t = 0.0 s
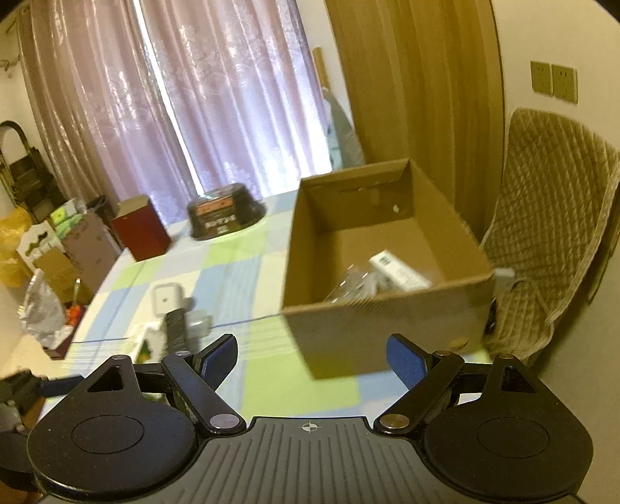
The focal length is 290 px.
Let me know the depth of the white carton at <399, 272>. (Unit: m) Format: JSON {"result_m": 0.351}
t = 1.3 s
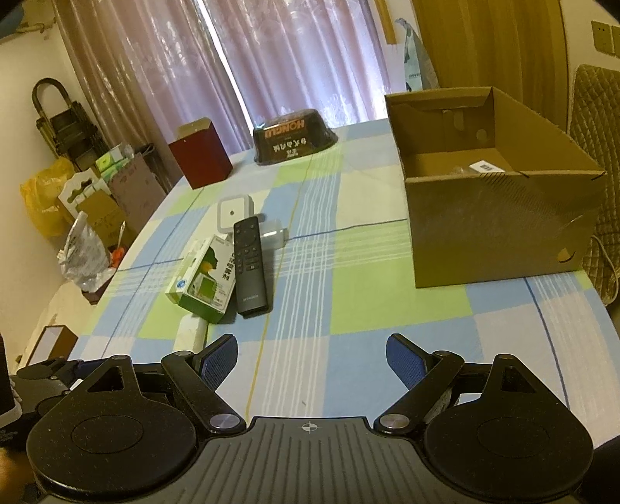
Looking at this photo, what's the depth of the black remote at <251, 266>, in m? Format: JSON {"result_m": 0.364}
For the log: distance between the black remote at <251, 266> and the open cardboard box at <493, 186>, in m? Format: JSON {"result_m": 0.286}
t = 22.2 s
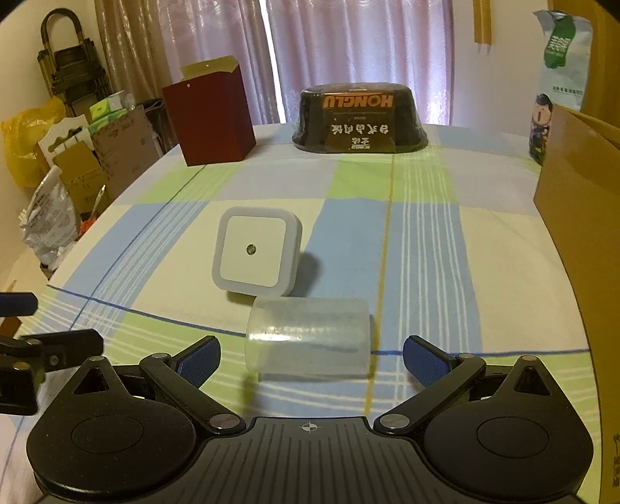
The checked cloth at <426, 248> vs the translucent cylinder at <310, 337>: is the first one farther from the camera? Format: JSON {"result": true}
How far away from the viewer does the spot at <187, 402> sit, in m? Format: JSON {"result_m": 0.064}
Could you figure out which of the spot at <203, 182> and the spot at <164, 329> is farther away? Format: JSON {"result": "spot at <203, 182>"}
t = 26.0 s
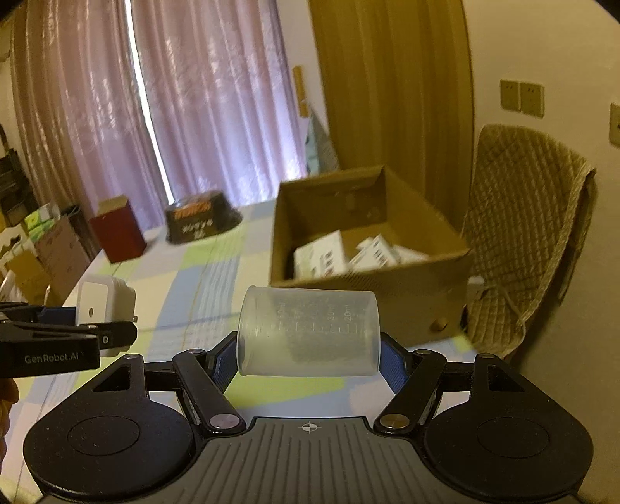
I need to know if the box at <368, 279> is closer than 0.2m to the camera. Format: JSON {"result": false}
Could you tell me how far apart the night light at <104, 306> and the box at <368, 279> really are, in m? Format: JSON {"result_m": 0.230}
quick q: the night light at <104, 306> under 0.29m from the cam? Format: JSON {"result": true}
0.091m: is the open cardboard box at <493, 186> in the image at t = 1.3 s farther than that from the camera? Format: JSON {"result": true}
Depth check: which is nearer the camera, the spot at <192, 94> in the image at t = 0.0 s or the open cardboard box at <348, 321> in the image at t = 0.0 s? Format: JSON {"result": "open cardboard box at <348, 321> in the image at t = 0.0 s"}
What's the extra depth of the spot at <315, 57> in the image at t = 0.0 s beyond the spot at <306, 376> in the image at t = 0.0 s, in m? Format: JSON {"result_m": 0.510}
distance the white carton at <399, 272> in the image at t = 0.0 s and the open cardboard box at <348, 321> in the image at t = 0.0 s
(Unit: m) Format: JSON {"result_m": 0.120}
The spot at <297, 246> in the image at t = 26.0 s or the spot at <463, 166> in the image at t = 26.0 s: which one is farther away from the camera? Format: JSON {"result": "spot at <463, 166> in the image at t = 26.0 s"}
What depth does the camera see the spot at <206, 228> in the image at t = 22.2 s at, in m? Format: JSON {"result_m": 0.299}
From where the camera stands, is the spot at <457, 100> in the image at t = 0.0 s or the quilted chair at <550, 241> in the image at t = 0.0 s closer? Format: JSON {"result": "quilted chair at <550, 241> in the image at t = 0.0 s"}
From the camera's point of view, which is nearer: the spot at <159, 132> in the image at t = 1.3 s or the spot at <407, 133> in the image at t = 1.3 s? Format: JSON {"result": "spot at <407, 133> in the image at t = 1.3 s"}
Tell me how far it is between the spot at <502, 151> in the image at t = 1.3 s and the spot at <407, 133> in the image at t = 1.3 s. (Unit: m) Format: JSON {"result_m": 0.186}
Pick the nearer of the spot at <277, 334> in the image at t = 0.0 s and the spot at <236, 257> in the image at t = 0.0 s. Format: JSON {"result": "spot at <277, 334> in the image at t = 0.0 s"}
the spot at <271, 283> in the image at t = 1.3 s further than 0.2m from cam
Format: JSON {"result": true}
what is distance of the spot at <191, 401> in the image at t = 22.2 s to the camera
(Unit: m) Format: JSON {"result_m": 0.065}
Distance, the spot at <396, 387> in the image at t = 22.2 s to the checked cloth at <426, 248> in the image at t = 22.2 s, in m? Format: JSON {"result_m": 0.127}
